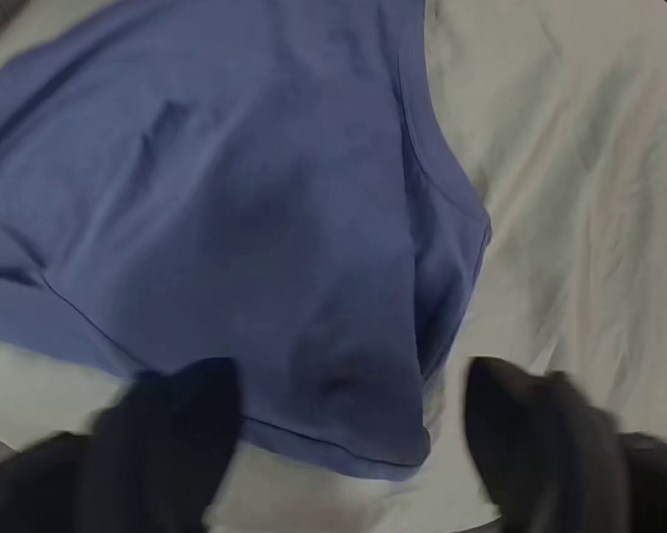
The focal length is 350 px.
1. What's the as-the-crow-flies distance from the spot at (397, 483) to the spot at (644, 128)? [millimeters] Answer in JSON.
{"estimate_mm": 270}
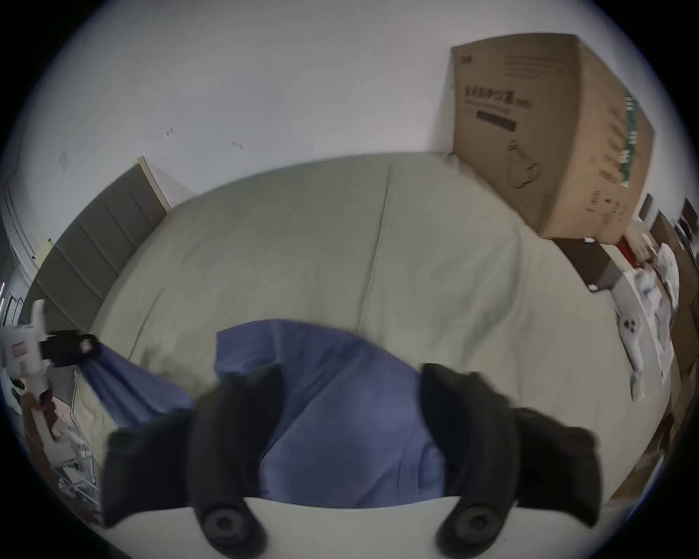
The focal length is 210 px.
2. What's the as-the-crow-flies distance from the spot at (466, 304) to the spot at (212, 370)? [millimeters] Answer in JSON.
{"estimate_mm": 374}
